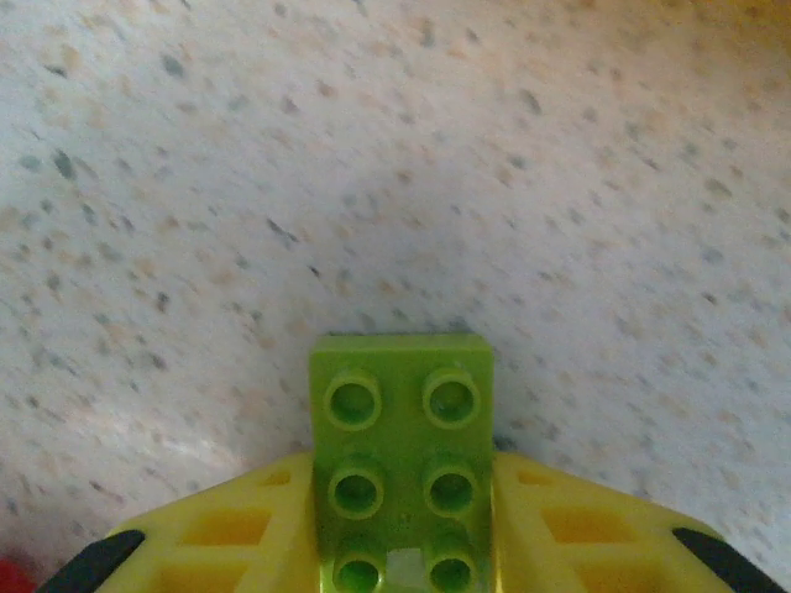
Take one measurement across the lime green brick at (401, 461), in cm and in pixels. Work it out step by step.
Physical size ≈ 3.7 cm
Edge pixels: (401, 335), (401, 547)
Size in pixels = 547 − 335 = 212 px
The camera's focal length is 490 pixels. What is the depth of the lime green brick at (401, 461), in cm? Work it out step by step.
Depth = focal length × physical size / size in pixels = 490 × 3.7 / 212 = 8.6 cm
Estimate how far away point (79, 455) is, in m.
0.095
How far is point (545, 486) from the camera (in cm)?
7.5
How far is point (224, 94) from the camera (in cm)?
8.5
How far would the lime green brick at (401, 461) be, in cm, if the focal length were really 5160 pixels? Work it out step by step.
Depth = focal length × physical size / size in pixels = 5160 × 3.7 / 212 = 90.1 cm
